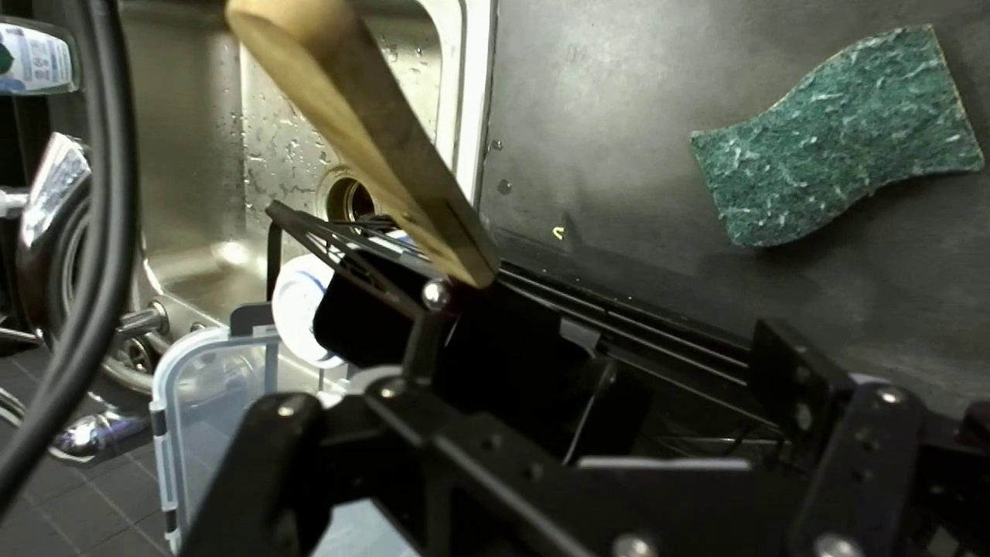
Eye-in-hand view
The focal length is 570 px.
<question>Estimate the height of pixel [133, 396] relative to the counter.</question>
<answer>5.7 inches.</answer>
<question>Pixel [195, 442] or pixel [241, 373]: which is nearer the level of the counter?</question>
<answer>Pixel [241, 373].</answer>
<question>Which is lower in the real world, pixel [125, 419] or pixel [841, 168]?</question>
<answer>Pixel [841, 168].</answer>
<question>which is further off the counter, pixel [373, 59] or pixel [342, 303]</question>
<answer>Pixel [373, 59].</answer>
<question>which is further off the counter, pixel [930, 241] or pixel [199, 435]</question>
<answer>Pixel [199, 435].</answer>
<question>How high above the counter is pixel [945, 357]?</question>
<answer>0.0 inches.</answer>
